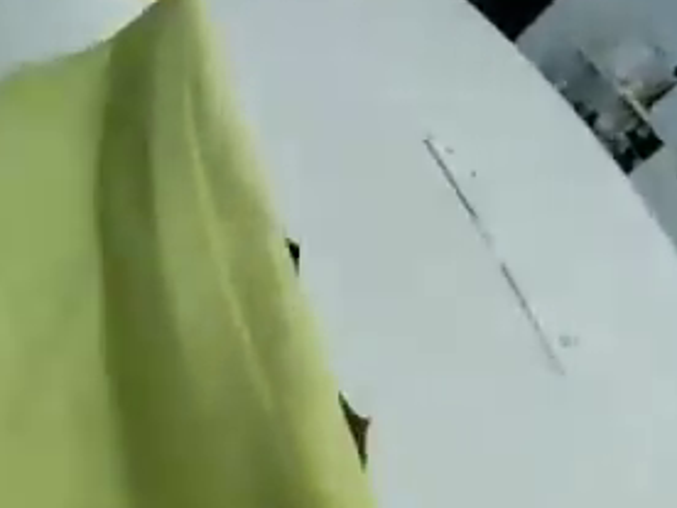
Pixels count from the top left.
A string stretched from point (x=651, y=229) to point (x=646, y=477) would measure 57.2 centimetres.
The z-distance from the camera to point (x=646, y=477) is 34.1 centimetres.
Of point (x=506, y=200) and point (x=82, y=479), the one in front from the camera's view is point (x=82, y=479).
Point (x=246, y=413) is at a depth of 13.7 centimetres.
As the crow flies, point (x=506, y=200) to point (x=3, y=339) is 46.7 centimetres.
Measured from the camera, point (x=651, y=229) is 78.3 centimetres away.
